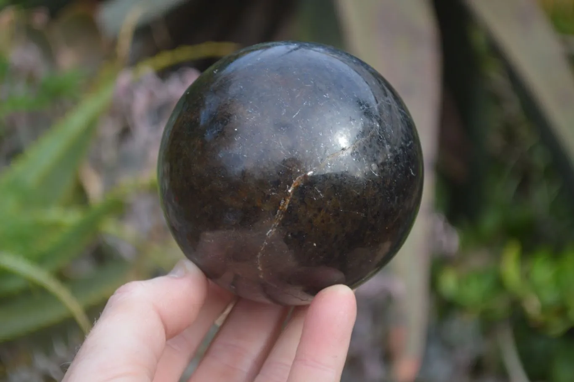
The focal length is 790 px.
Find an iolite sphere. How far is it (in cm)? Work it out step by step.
Location: (291, 172)
Edge pixels: (162, 207), (417, 135)
Size in the image = √((417 - 162)² + (207 - 135)²) = 265 px
Real size ≈ 8.2 cm
Depth = focal length × real size / size in the image = 790 × 8.2 / 265 = 24.4 cm
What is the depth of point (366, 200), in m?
0.242
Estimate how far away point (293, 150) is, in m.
0.236
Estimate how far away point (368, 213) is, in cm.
24.3
